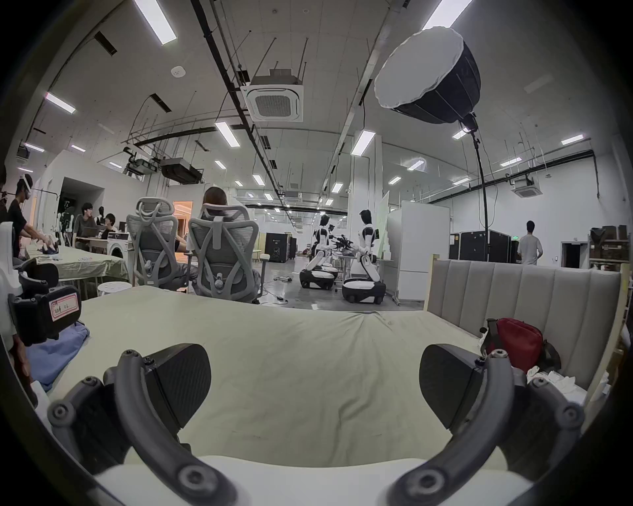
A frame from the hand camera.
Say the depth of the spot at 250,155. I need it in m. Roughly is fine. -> 6.53m.
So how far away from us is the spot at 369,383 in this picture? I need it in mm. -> 409mm.
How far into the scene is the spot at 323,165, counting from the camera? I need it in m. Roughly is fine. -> 7.46m.
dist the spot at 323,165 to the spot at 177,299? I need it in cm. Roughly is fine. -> 780cm.
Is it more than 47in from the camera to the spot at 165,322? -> No.
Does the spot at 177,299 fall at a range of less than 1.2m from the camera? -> Yes.
